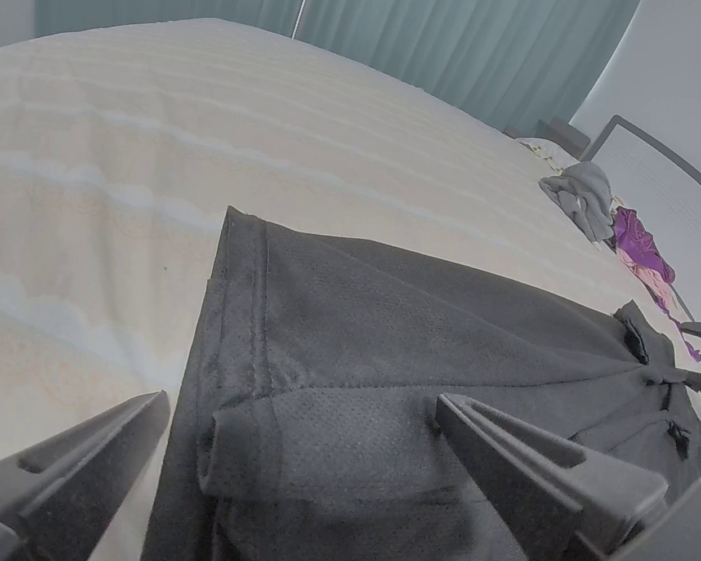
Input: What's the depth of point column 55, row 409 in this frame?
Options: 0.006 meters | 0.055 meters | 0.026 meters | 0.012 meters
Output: 0.055 meters
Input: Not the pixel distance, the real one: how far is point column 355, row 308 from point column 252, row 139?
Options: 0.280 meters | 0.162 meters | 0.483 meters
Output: 0.162 meters
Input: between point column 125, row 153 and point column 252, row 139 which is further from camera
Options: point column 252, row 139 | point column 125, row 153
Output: point column 252, row 139
